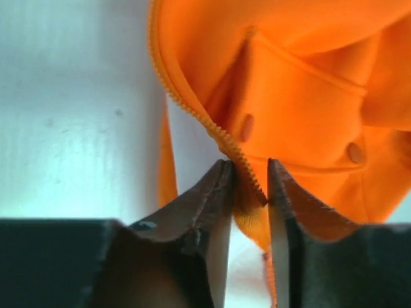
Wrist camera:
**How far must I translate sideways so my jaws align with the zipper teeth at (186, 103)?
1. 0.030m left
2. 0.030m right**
1

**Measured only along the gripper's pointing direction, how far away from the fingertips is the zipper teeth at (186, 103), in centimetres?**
2.0cm

